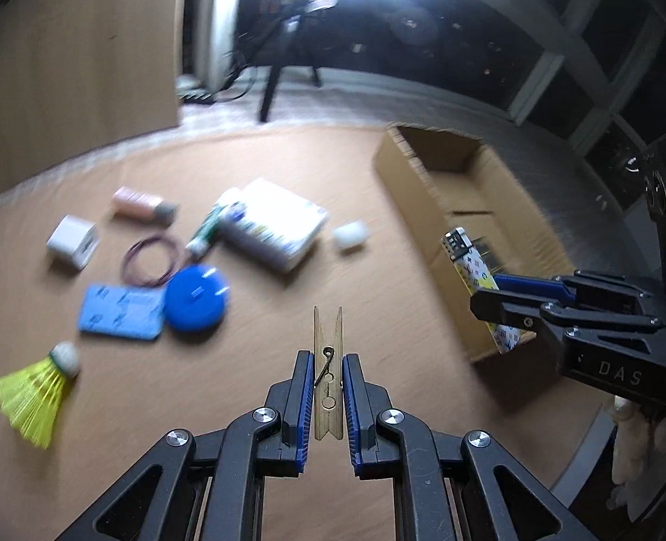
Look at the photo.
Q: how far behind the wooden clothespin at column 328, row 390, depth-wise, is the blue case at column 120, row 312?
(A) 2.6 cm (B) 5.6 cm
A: B
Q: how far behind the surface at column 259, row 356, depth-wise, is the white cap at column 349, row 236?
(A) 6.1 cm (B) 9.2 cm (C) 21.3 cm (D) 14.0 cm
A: A
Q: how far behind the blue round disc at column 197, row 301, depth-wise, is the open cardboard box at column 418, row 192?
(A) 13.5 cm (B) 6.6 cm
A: B
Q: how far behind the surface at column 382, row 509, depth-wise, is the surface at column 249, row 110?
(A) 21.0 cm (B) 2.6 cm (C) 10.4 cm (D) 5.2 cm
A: A
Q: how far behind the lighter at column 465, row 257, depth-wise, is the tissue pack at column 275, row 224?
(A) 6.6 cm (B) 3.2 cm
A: A
